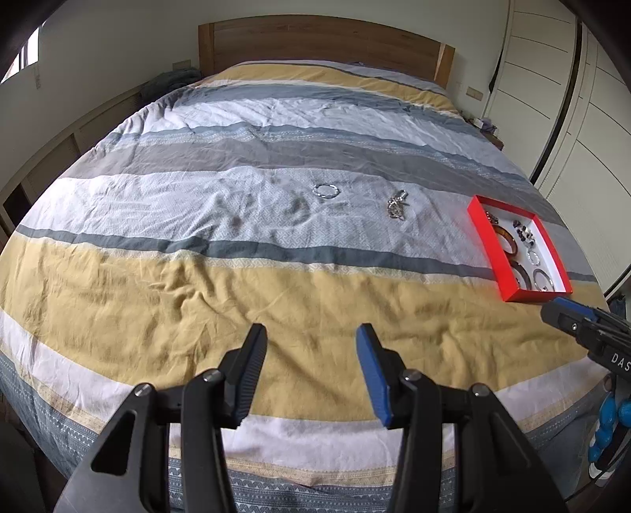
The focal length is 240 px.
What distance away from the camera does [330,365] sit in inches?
8.23

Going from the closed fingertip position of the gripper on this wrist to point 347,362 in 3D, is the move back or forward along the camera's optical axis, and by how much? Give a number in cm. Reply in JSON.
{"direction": "forward", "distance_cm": 8.1}

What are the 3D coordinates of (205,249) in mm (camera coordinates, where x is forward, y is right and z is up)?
(282, -134, 20)

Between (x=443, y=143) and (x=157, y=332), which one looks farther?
(x=443, y=143)

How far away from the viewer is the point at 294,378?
0.196 meters

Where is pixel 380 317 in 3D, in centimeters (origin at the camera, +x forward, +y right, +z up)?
(24.2, 7.1, -5.4)

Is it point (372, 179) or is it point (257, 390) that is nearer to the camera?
point (257, 390)

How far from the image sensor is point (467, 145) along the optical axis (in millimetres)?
697

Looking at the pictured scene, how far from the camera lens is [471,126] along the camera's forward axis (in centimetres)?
94.2

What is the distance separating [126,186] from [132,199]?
64mm

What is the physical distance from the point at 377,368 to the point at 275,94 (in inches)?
41.87

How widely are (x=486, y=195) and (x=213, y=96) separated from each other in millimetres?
1106

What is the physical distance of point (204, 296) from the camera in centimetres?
24.4

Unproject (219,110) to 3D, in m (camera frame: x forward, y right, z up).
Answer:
(0.649, -0.313, 0.521)

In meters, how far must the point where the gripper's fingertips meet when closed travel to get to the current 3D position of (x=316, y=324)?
0.107

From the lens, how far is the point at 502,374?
207 millimetres

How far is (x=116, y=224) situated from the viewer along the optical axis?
29.4 cm

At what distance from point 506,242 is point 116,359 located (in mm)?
621

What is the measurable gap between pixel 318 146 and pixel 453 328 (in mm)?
430

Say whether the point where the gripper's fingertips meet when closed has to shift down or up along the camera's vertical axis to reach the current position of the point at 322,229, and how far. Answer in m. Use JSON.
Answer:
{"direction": "up", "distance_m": 0.083}

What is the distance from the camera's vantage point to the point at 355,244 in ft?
0.990

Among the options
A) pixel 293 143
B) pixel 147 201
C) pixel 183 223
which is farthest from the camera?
pixel 293 143

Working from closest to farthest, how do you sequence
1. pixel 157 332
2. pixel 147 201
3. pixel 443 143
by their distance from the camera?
pixel 157 332, pixel 147 201, pixel 443 143

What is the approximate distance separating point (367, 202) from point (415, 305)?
0.606 feet

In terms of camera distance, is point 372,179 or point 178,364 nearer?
point 178,364

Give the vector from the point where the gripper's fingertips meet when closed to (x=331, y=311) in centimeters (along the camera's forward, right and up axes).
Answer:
(11.3, 1.9, -1.2)

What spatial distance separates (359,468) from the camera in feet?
0.474
